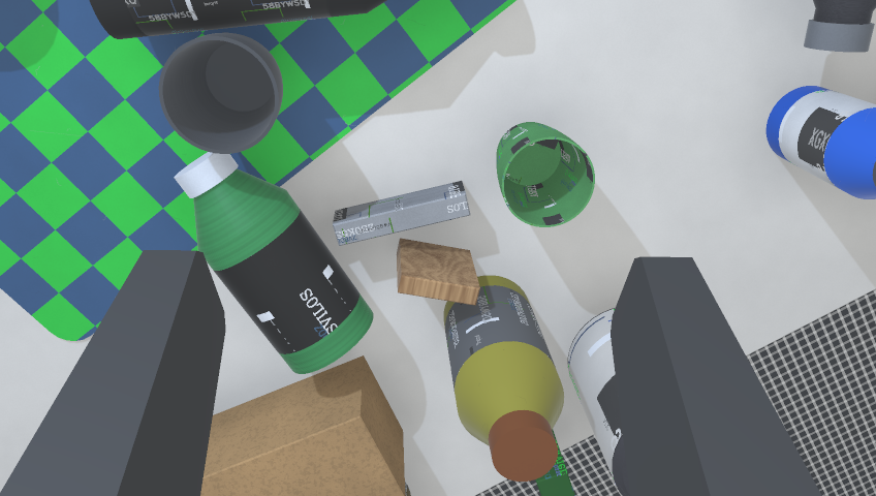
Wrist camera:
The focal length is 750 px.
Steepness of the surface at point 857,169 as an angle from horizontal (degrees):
66
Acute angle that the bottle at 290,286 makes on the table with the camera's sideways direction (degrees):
60
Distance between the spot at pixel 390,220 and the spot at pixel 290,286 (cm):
7
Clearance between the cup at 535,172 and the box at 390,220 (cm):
2
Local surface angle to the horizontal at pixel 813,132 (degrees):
90
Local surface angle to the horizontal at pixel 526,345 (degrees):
90
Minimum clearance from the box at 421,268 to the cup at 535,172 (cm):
4
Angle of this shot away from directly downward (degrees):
22
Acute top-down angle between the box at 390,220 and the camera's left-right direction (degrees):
13
